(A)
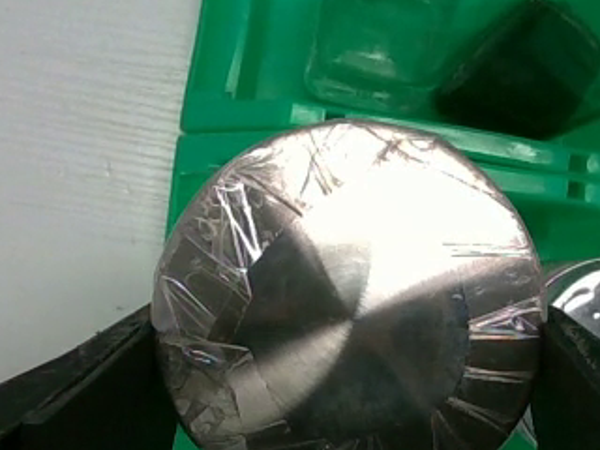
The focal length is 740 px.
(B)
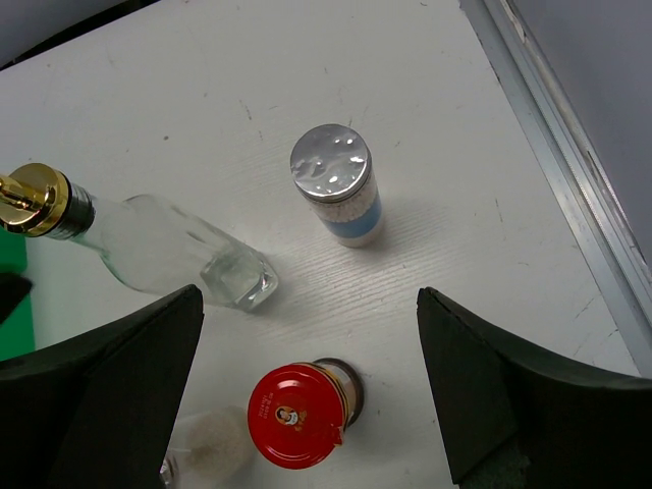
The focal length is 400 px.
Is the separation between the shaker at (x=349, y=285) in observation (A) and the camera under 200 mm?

yes

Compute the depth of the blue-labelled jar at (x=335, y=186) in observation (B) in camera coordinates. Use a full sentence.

The blue-labelled jar at (x=335, y=186) in observation (B) lies at roughly 277 mm from the camera.

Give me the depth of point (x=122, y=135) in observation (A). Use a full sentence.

The distance from the camera to point (x=122, y=135) in observation (A) is 323 mm.

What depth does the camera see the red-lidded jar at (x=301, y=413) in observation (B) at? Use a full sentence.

Along the camera's viewing axis, the red-lidded jar at (x=301, y=413) in observation (B) is 260 mm out.

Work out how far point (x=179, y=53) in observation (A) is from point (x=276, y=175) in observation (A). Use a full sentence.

In the real scene, point (x=179, y=53) in observation (A) and point (x=276, y=175) in observation (A) are separated by 216 mm, point to point.

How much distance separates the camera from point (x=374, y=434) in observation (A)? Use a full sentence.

In camera coordinates, point (x=374, y=434) in observation (A) has a depth of 123 mm.

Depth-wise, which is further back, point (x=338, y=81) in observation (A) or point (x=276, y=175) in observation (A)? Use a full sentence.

In terms of distance to the camera, between point (x=338, y=81) in observation (A) and point (x=276, y=175) in observation (A) the larger belongs to point (x=338, y=81) in observation (A).

